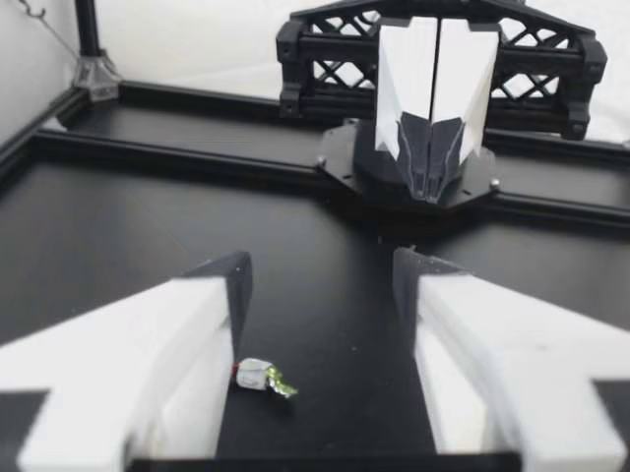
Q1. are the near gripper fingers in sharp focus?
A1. No, the near fingers are blurry while the stuff further back is sharper.

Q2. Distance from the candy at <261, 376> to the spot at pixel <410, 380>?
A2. Approx. 10.9 centimetres

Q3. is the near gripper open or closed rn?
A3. open, fingers apart

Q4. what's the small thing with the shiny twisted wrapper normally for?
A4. It looks like a wrapped candy, which is normally eaten as a sweet.

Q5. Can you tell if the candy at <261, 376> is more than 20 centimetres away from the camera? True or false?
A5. True

